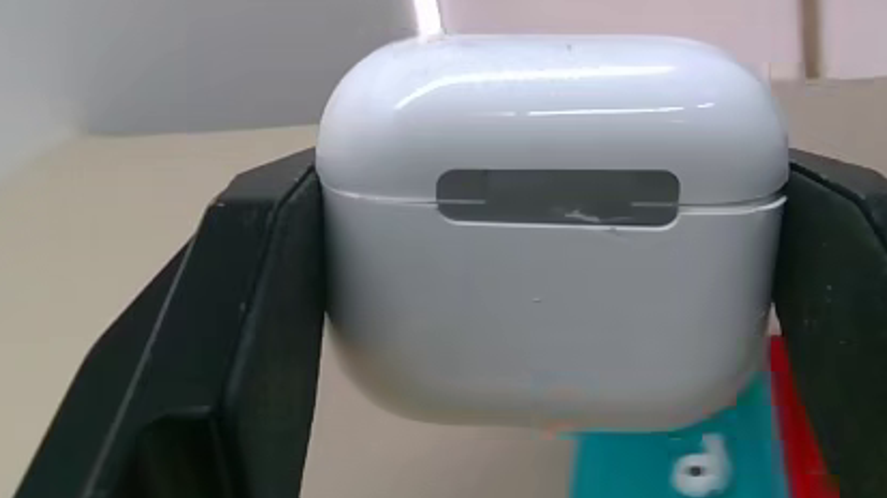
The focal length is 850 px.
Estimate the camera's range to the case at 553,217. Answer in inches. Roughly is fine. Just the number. 3
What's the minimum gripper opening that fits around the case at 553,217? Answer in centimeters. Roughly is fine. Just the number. 5
